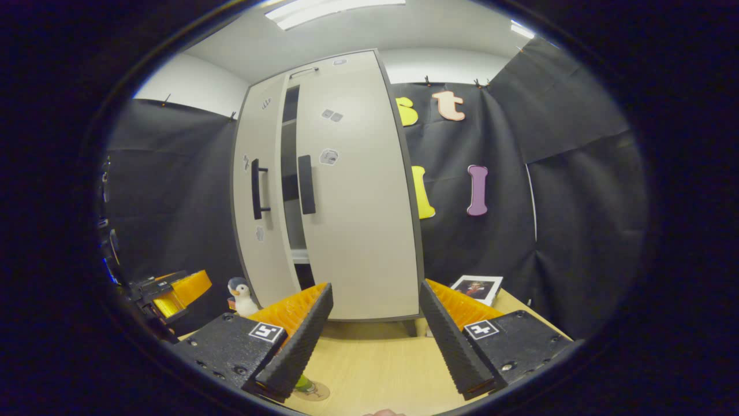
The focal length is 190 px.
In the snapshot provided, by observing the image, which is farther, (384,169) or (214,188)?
(214,188)

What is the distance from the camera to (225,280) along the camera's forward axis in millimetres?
744

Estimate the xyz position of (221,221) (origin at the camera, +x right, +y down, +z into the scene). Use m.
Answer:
(-0.798, 0.055, 0.761)

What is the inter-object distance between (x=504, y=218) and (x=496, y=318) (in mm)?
929

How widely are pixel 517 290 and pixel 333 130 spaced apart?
1230mm

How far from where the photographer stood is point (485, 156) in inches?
30.77

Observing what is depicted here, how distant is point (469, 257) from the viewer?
2.720 ft

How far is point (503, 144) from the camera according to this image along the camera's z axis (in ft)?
2.43

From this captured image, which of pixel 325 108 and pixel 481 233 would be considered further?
pixel 481 233

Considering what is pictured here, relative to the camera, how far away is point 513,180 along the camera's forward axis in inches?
28.85

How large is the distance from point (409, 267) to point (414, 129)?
0.78 m

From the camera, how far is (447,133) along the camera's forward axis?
0.81 m

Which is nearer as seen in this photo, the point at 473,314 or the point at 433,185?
the point at 473,314

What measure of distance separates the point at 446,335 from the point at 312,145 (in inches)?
16.82

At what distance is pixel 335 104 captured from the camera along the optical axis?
37.7 centimetres

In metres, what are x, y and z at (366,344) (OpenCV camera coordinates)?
(-0.012, 0.452, 0.430)

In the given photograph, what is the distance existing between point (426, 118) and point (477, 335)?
1.04m

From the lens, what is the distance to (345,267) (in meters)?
0.38

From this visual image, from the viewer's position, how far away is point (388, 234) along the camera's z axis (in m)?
0.37

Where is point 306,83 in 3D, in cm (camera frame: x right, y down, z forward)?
(-19.4, -44.4, 40.8)

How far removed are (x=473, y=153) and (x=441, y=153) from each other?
174 mm

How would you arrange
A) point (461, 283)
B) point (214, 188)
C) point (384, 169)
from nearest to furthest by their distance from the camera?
point (384, 169)
point (461, 283)
point (214, 188)

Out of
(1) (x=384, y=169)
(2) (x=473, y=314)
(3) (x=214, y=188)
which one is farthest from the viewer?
(3) (x=214, y=188)
